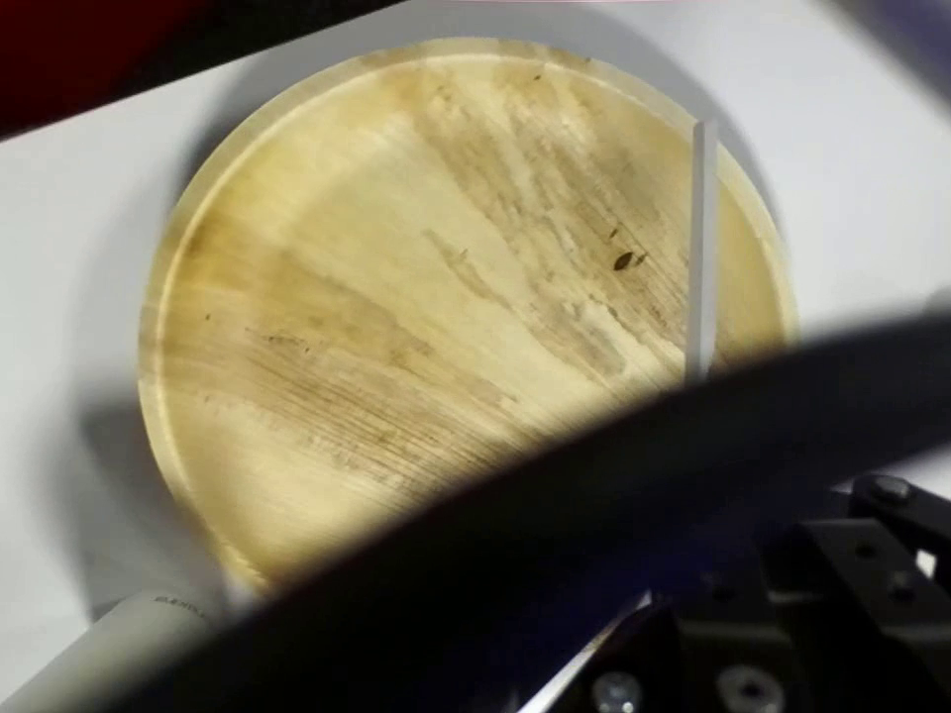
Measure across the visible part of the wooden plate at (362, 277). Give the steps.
Actual size ≈ 22.8 cm
Opposite edges: (142, 409), (687, 134)
Size in the image = √((687 - 142)² + (409 - 134)²) = 610 px
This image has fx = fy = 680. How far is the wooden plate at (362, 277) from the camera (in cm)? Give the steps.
Depth = focal length × actual size / size in the image = 680 × 22.8 / 610 = 25.4 cm
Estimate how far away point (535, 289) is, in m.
0.281
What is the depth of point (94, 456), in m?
0.278
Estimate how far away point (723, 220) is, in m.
0.275
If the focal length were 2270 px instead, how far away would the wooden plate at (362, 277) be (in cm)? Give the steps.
Depth = focal length × actual size / size in the image = 2270 × 22.8 / 610 = 84.8 cm
